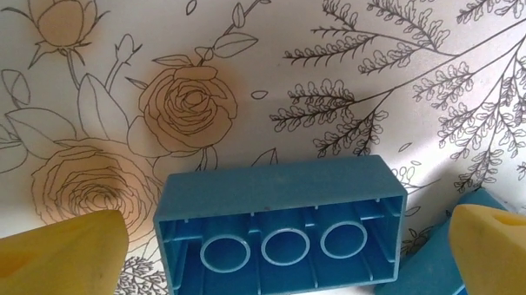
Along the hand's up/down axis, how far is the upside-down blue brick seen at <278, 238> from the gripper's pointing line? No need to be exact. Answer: Down by 4 millimetres
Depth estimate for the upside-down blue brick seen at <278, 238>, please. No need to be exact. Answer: 94 millimetres
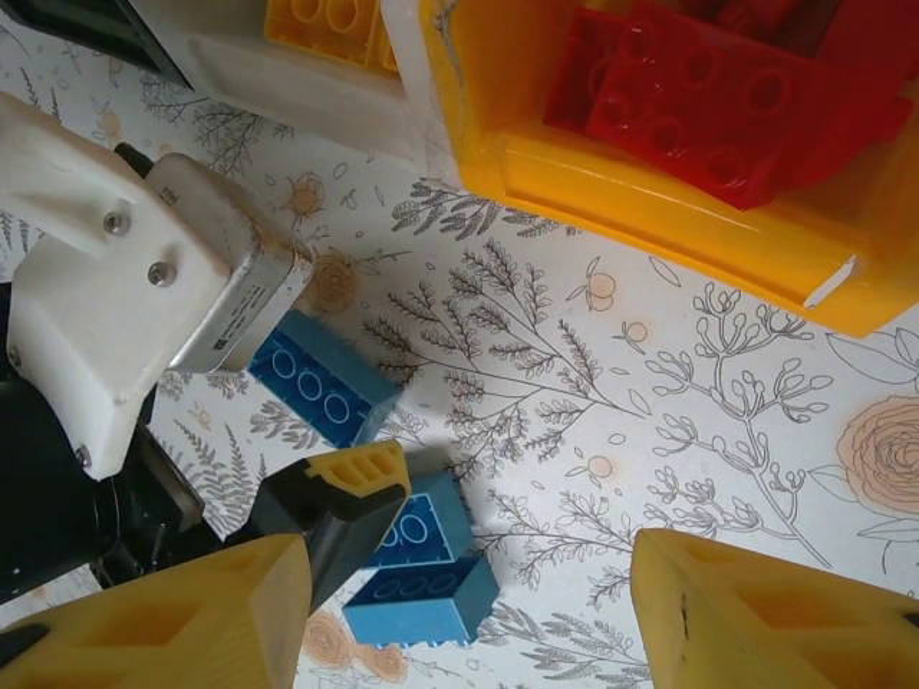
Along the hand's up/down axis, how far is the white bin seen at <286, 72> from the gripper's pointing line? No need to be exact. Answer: Up by 75 millimetres
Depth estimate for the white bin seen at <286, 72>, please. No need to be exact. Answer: 183 millimetres
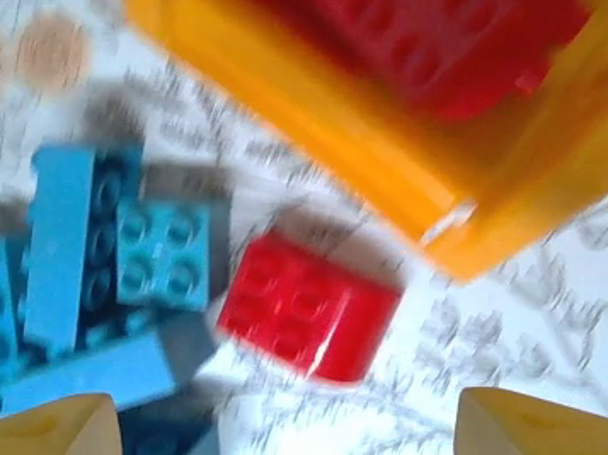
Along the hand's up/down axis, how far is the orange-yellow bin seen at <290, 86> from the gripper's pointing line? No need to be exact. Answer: Up by 19 millimetres
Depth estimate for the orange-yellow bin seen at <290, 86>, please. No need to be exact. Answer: 168 millimetres
